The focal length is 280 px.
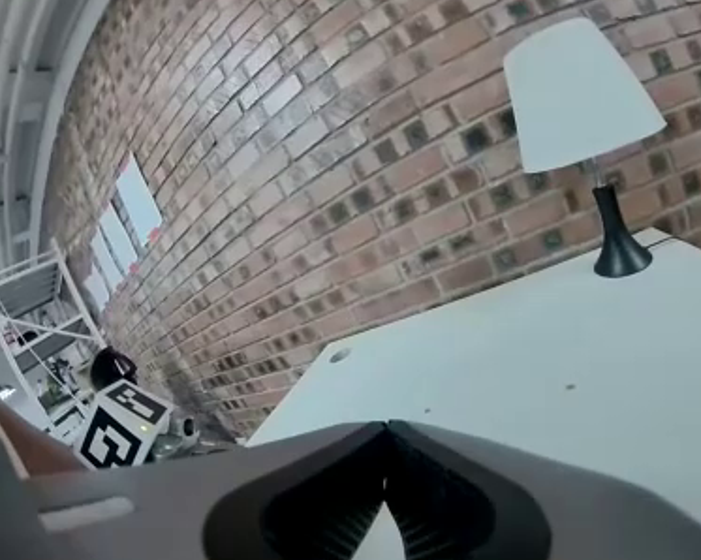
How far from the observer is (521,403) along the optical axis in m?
0.251

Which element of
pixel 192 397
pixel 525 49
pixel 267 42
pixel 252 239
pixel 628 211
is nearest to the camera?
pixel 525 49

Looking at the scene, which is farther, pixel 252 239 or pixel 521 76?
pixel 252 239

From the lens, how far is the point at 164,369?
135.0 cm

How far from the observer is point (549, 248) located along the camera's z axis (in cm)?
47.5

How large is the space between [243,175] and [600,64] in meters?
0.757

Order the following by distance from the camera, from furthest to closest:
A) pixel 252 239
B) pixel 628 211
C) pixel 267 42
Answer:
pixel 252 239 → pixel 267 42 → pixel 628 211

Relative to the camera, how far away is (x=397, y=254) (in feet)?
2.016

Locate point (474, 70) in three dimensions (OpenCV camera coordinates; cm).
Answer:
(21.7, -38.9, 41.9)

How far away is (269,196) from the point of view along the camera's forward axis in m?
0.696

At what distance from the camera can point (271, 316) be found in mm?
846

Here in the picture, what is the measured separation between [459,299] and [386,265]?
0.595 feet

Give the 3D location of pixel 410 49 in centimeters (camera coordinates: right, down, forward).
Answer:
(10.4, -44.5, 44.9)

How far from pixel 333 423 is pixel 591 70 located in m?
0.596

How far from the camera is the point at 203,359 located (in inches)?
44.04

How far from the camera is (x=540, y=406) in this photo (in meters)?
0.231

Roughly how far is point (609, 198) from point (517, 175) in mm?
179

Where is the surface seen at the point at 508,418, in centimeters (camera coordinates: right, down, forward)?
(15.9, 14.3, 24.4)

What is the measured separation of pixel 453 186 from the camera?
1.689 feet

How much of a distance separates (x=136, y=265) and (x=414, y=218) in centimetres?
119.5

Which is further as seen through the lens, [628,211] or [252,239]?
[252,239]

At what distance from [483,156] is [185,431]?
60.6cm

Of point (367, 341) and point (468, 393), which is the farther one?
point (367, 341)
